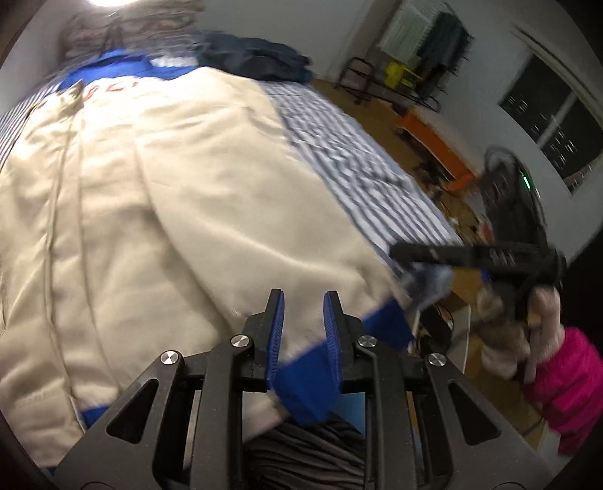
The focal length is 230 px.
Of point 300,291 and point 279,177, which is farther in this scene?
point 279,177

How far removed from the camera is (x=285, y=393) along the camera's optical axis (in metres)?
0.14

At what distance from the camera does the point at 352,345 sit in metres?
0.08

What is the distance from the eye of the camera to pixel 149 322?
0.14 metres

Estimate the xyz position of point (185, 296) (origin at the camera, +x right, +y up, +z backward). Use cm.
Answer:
(-9.4, -4.5, -16.7)

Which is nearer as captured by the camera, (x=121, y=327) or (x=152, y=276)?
(x=121, y=327)

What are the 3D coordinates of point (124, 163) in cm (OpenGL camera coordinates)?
(-21.6, 9.5, -20.9)

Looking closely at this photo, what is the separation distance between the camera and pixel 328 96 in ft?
5.83

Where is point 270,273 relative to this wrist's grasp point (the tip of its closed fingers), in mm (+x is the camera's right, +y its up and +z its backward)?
(-26, 8, -56)

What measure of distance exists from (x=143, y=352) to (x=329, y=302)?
0.465 ft

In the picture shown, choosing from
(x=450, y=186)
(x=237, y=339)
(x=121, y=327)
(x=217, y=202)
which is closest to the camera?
(x=237, y=339)

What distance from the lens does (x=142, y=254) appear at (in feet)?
0.55

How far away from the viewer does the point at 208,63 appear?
41.8 centimetres

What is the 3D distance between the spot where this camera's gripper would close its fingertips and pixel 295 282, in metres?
0.06

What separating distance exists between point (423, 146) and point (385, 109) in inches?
20.80

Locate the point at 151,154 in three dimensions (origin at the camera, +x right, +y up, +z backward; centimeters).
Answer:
(-18.8, 10.8, -23.1)

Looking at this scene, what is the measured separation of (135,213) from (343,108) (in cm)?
190.9

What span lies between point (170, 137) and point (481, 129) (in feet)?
12.38

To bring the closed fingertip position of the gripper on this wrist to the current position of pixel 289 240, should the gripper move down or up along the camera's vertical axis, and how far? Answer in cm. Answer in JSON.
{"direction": "up", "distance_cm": 3.5}

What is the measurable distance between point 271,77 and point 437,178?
1434 mm

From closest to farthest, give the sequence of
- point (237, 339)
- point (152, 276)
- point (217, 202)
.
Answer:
1. point (237, 339)
2. point (152, 276)
3. point (217, 202)

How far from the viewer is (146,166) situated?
0.22 metres

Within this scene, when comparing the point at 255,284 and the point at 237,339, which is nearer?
the point at 237,339

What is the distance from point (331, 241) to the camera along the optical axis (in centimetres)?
23.5

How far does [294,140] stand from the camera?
360 mm

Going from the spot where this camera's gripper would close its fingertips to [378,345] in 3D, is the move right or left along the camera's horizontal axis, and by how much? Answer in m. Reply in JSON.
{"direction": "right", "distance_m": 0.029}

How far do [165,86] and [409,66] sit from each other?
2.71 metres
